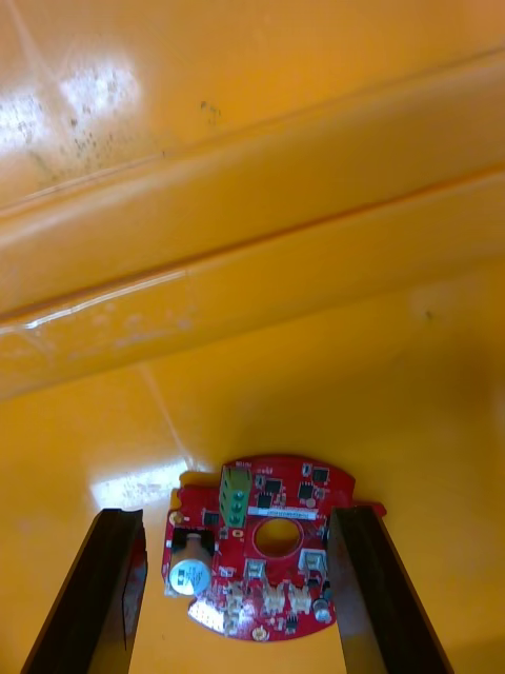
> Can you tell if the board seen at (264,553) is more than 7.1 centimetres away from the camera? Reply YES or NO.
YES.
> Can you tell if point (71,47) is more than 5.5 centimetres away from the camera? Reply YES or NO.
YES.
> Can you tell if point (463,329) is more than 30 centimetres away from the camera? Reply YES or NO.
NO.
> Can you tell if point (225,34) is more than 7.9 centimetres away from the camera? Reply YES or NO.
YES.
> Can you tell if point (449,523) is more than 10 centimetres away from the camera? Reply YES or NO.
YES.
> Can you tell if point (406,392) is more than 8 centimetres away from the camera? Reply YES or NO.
YES.
